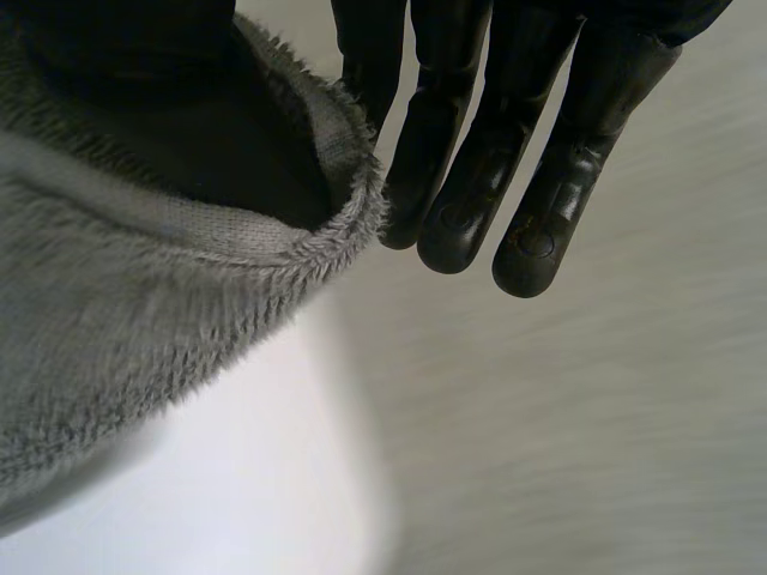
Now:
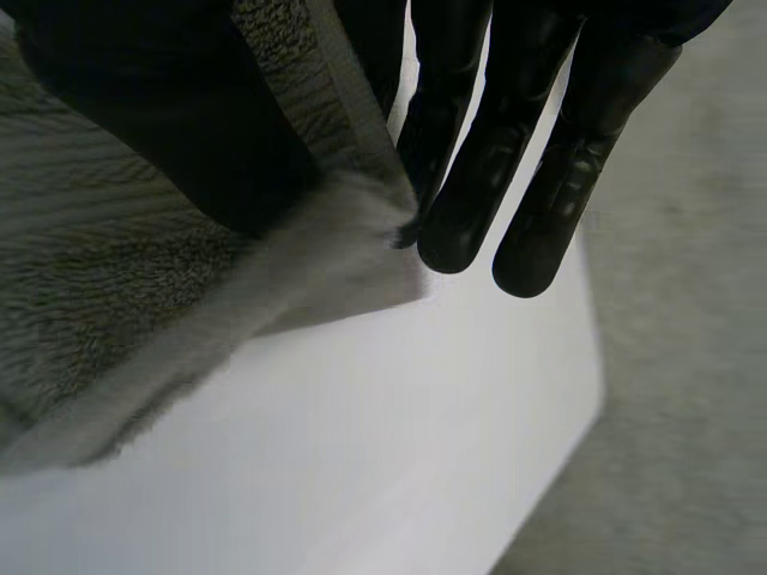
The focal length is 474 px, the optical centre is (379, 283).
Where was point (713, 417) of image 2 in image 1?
[517, 523]
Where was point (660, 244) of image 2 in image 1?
[452, 380]
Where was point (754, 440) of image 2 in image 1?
[549, 538]
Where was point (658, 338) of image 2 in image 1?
[464, 460]
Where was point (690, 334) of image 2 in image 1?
[488, 454]
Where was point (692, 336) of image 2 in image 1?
[489, 455]
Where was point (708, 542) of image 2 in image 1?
out of view
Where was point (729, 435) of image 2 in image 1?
[531, 537]
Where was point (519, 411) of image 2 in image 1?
out of view
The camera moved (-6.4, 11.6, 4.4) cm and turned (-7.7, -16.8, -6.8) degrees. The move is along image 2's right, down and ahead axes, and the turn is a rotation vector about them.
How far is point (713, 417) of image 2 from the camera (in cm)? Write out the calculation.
In image 1: (517, 523)
Lens distortion: small
Without the rotation = (517, 523) rotated by (7.7, 16.8, 6.8) degrees = (642, 496)
Disparity in y = 496 − 417 = 79 px
Pixels from centre = 496 − 283 = 213 px
Depth = (focal length × move down − pixels from centre × move ahead) / disparity = (474 × 11.6 − 213 × 4.4) / 79 = (5498.4 − 937.2) / 79 = 4561.2 / 79 = 57.7 cm
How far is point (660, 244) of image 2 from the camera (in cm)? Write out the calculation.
In image 1: (452, 380)
Lens distortion: small
Without the rotation = (452, 380) rotated by (7.7, 16.8, 6.8) degrees = (593, 338)
Disparity in y = 338 − 244 = 94 px
Pixels from centre = 338 − 283 = 55 px
Depth = (focal length × move down − pixels from centre × move ahead) / disparity = (474 × 11.6 − 55 × 4.4) / 94 = (5498.4 − 242) / 94 = 5256.4 / 94 = 55.9 cm
